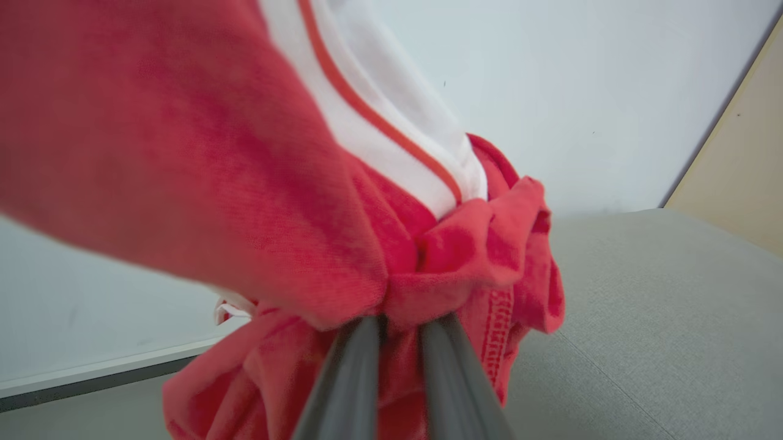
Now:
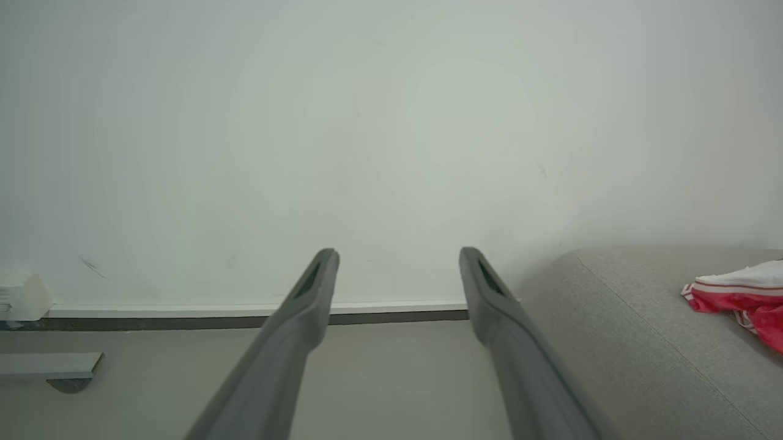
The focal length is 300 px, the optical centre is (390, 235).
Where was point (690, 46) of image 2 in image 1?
[548, 38]
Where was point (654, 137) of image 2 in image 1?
[525, 125]
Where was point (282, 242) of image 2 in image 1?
[137, 281]
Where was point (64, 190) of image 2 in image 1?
out of view
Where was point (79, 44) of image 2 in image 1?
out of view
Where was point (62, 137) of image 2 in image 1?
out of view
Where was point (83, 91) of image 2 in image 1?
out of view
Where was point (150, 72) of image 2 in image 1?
out of view
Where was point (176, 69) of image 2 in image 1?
out of view
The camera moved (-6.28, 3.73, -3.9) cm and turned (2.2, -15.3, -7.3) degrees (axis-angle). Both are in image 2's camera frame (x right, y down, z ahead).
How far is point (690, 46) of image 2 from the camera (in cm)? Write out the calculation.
Same point in image 1: (548, 38)
Lens distortion: too large to triangulate
Depth by eye ≈ 54.3 cm
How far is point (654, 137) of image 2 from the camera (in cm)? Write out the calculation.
Same point in image 1: (525, 125)
Lens distortion: too large to triangulate
Depth by eye ≈ 64.3 cm
